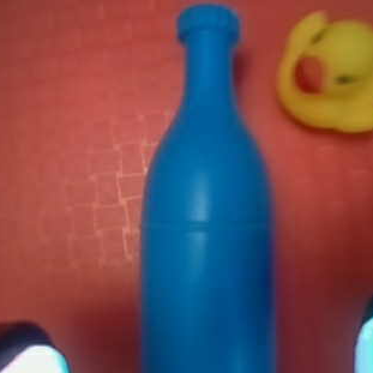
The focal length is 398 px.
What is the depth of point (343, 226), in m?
0.115
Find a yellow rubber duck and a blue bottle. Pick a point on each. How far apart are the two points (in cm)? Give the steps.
Yellow rubber duck: at (340, 71), depth: about 9.1 cm
Blue bottle: at (208, 275), depth: about 8.7 cm
Gap in the image plane: about 5.5 cm
Depth gap = 9.1 - 8.7 = 0.4 cm
Total distance = sqrt(gap in the image plane^2 + depth gap^2) = sqrt(5.5^2 + 0.4^2) = 5.5 cm
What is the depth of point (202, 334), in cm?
8.5
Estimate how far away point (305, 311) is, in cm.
11.3
